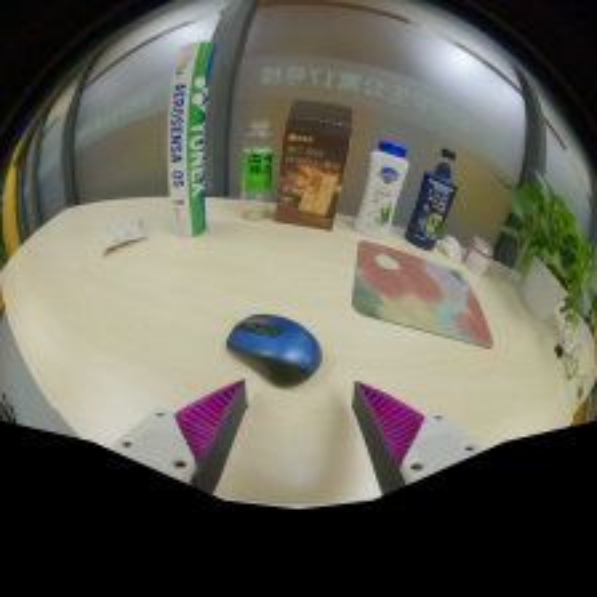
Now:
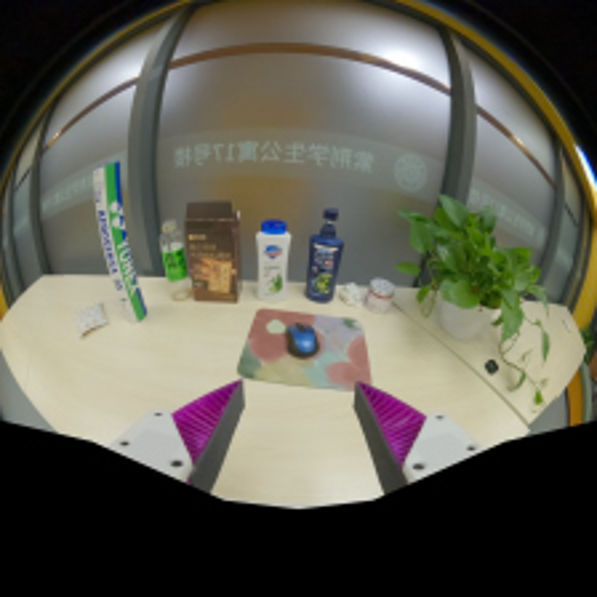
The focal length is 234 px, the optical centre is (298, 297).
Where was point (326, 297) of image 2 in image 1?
[430, 244]
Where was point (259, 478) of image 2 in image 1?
hidden
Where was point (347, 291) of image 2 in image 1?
[449, 243]
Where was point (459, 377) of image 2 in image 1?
[543, 353]
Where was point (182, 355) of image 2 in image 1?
[265, 278]
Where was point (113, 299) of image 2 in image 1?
[158, 213]
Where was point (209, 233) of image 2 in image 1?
[317, 136]
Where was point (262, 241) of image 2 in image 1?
[378, 160]
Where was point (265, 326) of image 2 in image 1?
[374, 259]
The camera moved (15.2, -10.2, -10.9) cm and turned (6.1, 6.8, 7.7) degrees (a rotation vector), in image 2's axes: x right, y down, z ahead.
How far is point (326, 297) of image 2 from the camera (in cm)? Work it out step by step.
In image 1: (430, 244)
Lens distortion: too large to triangulate
Depth ≈ 60.0 cm
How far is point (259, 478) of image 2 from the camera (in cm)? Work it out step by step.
In image 1: hidden, so can't triangulate
Depth ≈ 25.3 cm
